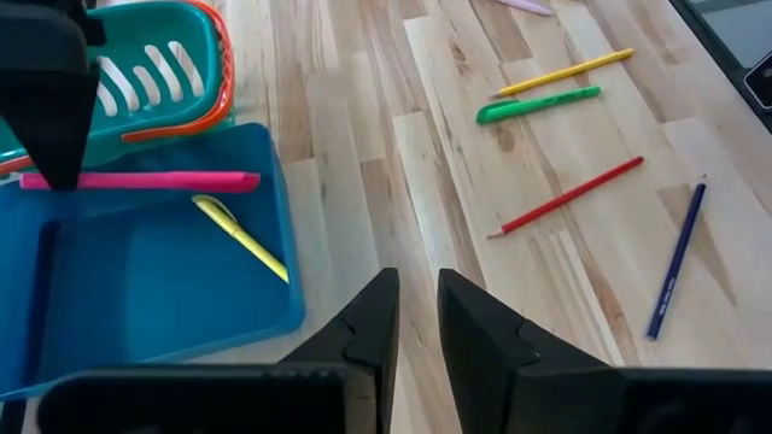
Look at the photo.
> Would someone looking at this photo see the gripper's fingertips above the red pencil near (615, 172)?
no
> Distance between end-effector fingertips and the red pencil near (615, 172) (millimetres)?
351
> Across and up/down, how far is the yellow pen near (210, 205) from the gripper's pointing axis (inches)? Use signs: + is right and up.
-7.4, -2.5
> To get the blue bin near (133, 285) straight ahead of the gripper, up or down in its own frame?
down
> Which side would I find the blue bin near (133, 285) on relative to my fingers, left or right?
left
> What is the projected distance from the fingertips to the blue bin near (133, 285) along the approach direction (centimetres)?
22.7
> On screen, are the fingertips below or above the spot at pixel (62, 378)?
above
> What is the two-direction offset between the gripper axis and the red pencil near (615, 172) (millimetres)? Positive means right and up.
212, -31
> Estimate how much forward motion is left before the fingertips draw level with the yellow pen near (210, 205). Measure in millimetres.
271
